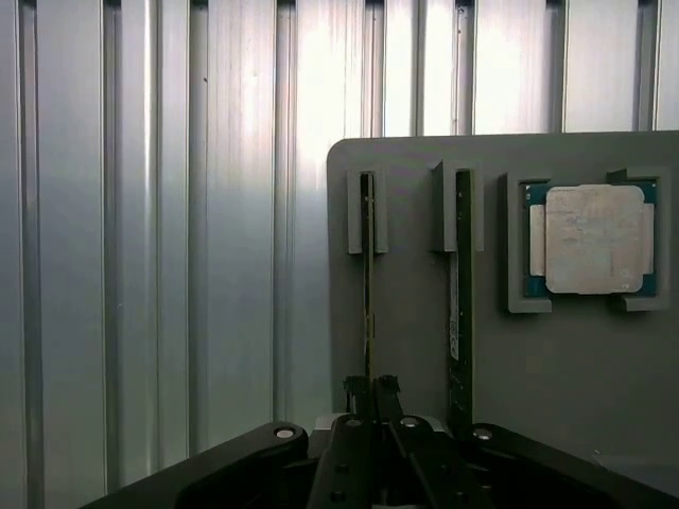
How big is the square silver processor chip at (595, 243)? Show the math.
Physical size ≈ 4.3 cm
Edge pixels: (595, 185), (595, 293)
Apparent size = 293 - 185 = 108 px
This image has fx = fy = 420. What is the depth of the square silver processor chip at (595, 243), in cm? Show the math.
Depth = focal length * physical size / apparent size = 420 * 4.3 / 108 = 16.7 cm
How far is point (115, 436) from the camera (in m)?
0.195
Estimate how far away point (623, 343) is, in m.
0.177
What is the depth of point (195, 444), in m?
0.194
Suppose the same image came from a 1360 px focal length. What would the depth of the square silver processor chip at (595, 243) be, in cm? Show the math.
Depth = focal length * physical size / apparent size = 1360 * 4.3 / 108 = 54.1 cm
